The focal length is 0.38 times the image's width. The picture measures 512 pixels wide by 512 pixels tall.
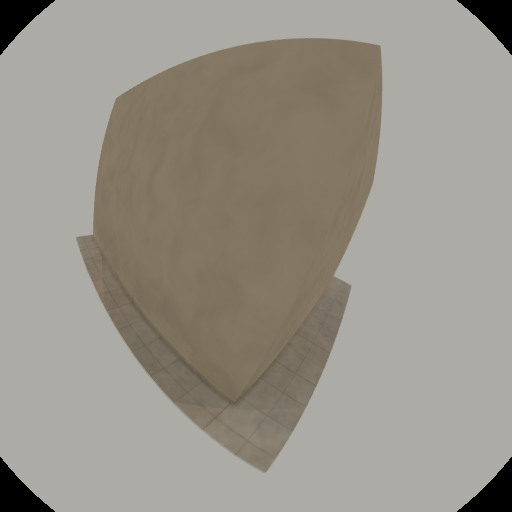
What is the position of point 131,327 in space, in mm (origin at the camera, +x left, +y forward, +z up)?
(1310, 1679, -752)

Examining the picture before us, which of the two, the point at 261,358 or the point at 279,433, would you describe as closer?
the point at 261,358

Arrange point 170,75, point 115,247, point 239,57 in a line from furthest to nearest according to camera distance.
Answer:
point 115,247, point 170,75, point 239,57

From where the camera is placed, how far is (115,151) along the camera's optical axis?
6.078ft

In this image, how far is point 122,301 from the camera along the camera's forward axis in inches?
76.10

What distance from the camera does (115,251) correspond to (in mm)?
2103

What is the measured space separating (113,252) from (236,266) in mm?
2137

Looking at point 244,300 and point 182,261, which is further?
point 182,261

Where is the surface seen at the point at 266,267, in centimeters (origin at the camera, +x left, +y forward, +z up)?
(-5.1, 94.8, -5.6)

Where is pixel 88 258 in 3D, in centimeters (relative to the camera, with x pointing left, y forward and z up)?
(264.0, 229.8, -3.9)

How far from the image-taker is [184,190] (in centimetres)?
117.7

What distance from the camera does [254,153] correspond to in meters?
0.874

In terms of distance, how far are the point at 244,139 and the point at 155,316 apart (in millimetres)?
1738

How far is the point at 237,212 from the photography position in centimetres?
98.4

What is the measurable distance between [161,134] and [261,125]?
96.9 centimetres

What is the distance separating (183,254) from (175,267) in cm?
15.6

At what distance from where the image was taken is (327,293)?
12.893 feet

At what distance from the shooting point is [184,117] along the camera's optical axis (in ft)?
3.586

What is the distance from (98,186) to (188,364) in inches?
120.57

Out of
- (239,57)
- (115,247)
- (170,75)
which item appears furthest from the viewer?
(115,247)

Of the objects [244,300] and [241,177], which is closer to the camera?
[241,177]

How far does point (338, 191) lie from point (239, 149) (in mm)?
549

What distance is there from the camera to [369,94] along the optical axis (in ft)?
1.743
